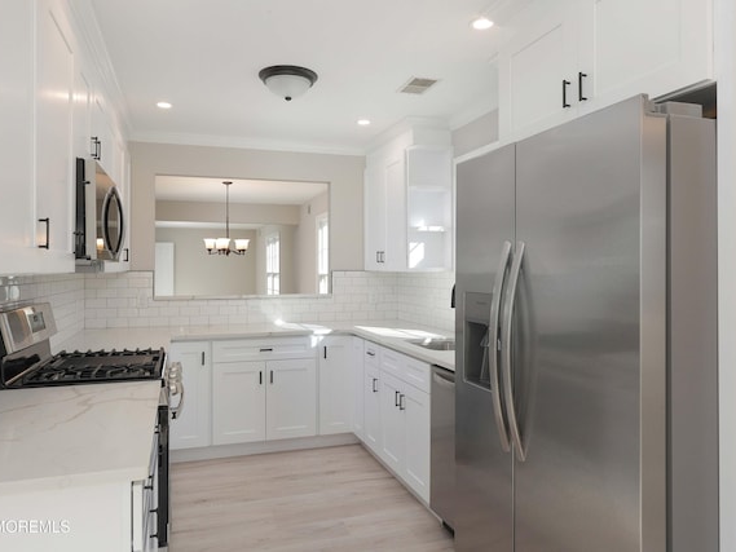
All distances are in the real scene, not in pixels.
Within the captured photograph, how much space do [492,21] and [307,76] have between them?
108cm

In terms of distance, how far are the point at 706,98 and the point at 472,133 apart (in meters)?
2.15

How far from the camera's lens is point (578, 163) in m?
1.54

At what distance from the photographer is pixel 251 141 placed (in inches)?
177

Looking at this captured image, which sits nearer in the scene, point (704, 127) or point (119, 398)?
point (704, 127)

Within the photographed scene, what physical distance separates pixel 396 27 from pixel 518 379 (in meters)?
1.70

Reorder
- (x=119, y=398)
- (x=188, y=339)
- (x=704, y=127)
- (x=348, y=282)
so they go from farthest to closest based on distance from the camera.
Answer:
(x=348, y=282) > (x=188, y=339) > (x=119, y=398) > (x=704, y=127)

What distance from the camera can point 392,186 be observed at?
4.24 m

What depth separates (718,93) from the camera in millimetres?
1466

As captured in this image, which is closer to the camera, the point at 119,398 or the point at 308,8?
the point at 119,398

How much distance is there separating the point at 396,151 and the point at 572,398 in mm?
2954

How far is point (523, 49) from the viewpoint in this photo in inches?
88.3

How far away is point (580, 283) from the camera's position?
152cm

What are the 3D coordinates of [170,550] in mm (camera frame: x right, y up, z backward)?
(-963, -1333, -2564)

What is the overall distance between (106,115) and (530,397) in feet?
8.43

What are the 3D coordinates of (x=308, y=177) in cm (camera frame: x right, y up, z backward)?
(-53, 87, -468)

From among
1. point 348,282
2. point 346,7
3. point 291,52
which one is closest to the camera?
point 346,7

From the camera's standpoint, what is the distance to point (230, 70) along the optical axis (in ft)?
9.72

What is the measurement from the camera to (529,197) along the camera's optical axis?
1746 millimetres

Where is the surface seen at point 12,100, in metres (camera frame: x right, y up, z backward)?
(-0.87, 0.43, -1.28)

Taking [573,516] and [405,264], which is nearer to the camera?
[573,516]

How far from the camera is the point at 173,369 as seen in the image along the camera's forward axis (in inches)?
101

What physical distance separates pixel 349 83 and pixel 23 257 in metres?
2.27
